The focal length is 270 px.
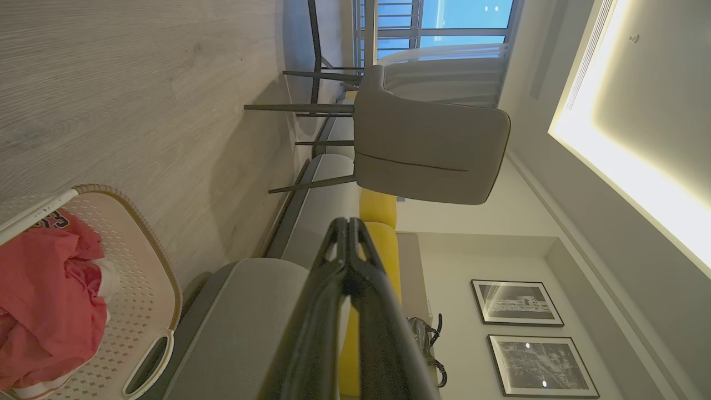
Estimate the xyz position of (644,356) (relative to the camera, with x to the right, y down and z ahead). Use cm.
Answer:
(195.3, 113.6, 165.9)

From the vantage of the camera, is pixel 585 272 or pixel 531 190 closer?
pixel 585 272

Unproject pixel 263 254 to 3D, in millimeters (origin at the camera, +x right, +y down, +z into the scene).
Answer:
(-394, 287, 1176)

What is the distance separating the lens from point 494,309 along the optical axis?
2.30 meters

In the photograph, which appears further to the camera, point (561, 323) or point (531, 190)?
point (531, 190)

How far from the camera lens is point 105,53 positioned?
0.48 m

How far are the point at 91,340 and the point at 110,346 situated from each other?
0.100ft

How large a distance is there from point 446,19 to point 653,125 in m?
2.59

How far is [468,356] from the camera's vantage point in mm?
2019

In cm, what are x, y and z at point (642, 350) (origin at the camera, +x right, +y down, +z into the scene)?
(197.4, 110.9, 169.3)

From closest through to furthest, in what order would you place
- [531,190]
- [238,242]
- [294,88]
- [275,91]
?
[238,242], [275,91], [294,88], [531,190]

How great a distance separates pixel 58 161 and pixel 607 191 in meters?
3.27

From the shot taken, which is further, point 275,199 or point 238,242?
point 275,199

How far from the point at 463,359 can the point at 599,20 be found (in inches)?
116.77

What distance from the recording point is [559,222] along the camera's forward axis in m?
2.71

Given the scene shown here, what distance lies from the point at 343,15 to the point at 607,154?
2.96m

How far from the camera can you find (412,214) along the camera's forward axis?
3.02 metres

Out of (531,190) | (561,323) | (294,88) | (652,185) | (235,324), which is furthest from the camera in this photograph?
(531,190)

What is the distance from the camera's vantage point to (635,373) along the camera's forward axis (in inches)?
65.52

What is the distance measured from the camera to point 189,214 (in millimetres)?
713

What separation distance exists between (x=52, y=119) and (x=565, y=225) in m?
3.48

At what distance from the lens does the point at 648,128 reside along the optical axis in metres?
1.85

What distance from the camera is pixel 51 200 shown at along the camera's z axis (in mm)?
277
